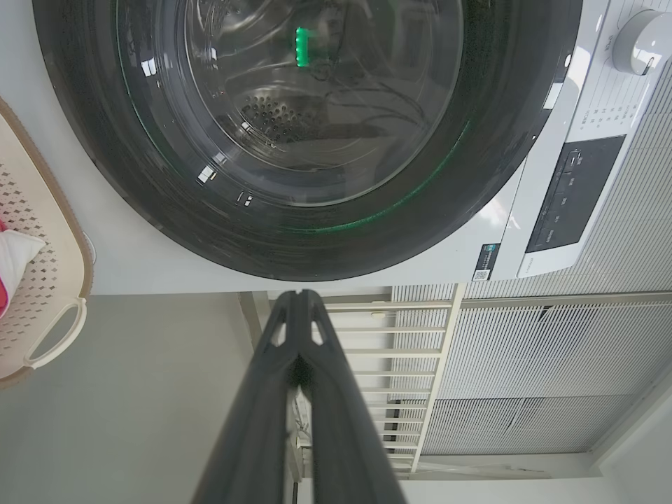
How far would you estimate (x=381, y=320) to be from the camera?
2.09m

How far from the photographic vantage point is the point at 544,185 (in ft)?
1.69

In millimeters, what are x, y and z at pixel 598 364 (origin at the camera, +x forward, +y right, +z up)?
(2349, 1755, -753)

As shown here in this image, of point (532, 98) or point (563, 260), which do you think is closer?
point (532, 98)

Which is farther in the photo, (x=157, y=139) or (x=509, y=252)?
(x=509, y=252)

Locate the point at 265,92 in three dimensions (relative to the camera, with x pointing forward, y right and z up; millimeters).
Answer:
(419, -88, 199)

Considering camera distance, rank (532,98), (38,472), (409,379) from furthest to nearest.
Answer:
1. (409,379)
2. (38,472)
3. (532,98)

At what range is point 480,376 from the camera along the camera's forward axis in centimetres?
240.6

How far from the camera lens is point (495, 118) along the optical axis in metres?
0.36

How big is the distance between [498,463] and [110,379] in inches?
129.81

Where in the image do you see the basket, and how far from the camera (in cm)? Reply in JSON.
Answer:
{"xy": [59, 211], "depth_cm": 41.2}

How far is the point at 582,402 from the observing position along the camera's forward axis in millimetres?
2583

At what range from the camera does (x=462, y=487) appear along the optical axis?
273.1 cm

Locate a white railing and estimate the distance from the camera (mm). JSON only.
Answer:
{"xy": [381, 337], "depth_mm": 2143}

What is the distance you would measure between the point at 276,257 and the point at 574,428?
336.3 centimetres

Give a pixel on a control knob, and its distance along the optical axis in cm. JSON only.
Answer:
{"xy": [641, 43], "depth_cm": 45.5}

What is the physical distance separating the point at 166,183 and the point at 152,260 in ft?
0.43

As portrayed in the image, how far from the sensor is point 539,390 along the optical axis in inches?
98.39

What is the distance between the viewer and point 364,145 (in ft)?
1.44

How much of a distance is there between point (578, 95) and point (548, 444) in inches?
131.70
